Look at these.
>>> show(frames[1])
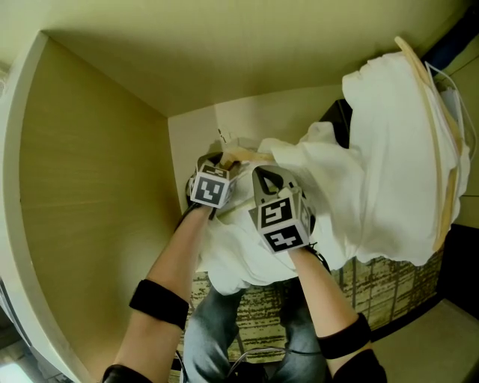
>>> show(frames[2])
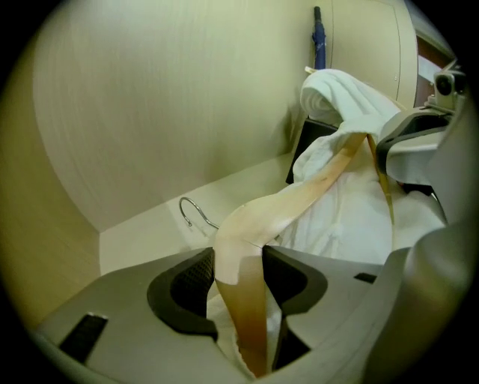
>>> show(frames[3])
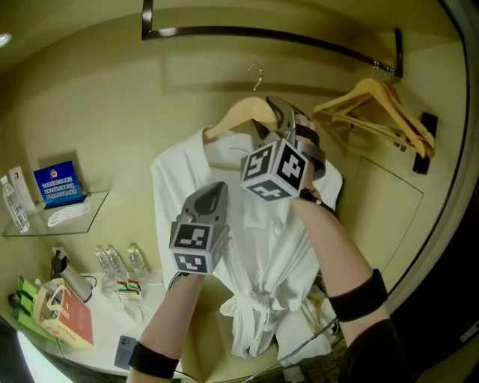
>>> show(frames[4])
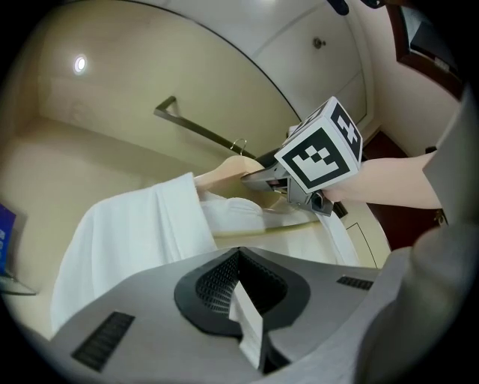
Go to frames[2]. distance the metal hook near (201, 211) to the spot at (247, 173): 21.4cm
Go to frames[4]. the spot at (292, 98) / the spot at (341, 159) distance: 69.1cm
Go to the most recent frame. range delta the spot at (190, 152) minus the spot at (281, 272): 49.1cm
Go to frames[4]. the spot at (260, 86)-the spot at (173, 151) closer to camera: The spot at (260, 86)
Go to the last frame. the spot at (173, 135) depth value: 45.0cm
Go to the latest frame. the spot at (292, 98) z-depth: 49.6cm
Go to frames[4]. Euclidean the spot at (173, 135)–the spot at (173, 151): 9.0cm
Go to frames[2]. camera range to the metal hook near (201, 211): 24.8cm
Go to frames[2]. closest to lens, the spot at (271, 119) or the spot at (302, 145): The spot at (302, 145)
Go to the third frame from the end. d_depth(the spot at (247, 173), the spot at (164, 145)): 20.8cm
